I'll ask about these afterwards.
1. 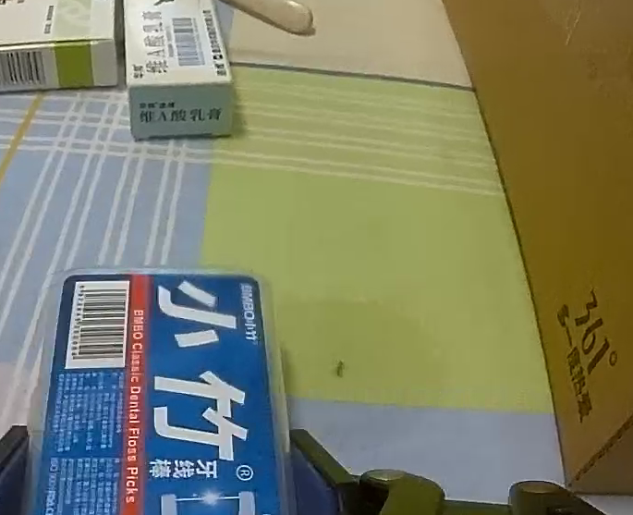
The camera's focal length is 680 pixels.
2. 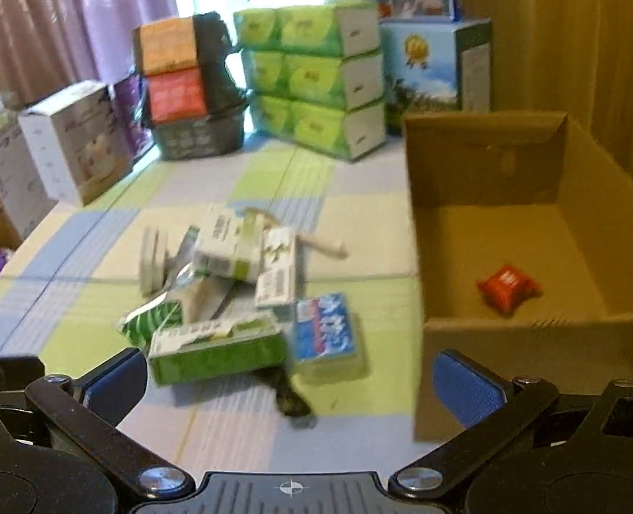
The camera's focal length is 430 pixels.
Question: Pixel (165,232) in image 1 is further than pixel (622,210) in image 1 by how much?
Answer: 2.1in

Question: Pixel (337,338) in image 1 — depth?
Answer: 8.0in

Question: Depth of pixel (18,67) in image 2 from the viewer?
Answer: 61.0in

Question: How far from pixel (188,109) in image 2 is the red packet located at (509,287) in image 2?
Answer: 22.8in

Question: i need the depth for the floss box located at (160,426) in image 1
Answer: 4.8in

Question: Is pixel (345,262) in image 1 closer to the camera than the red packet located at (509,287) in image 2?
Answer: yep

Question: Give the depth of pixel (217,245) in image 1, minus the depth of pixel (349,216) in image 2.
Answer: -13.6in

